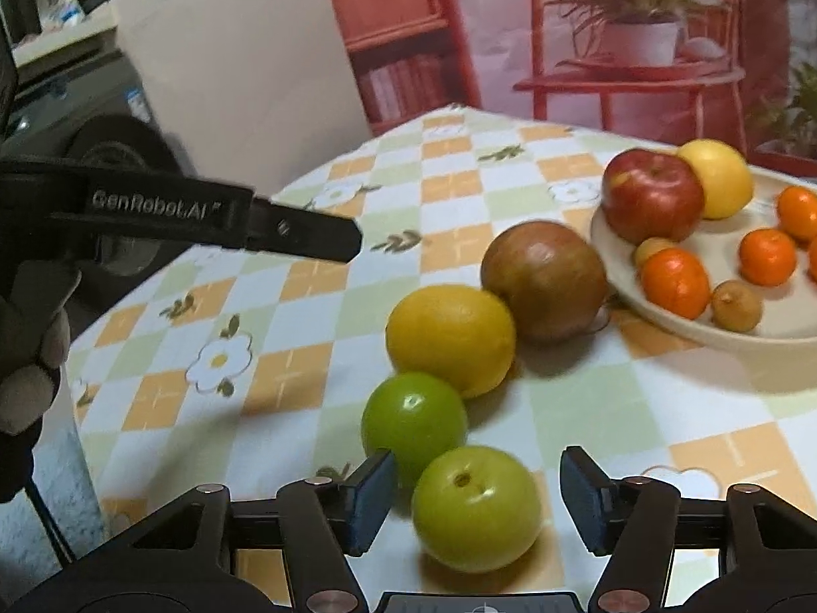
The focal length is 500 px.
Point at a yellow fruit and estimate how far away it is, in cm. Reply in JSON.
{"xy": [455, 334], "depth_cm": 21.2}
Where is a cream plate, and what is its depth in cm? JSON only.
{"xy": [802, 313], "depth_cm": 23.6}
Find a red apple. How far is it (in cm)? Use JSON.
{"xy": [651, 193], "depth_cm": 26.3}
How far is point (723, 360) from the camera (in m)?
0.23
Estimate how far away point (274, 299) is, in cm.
34.8
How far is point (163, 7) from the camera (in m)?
0.83
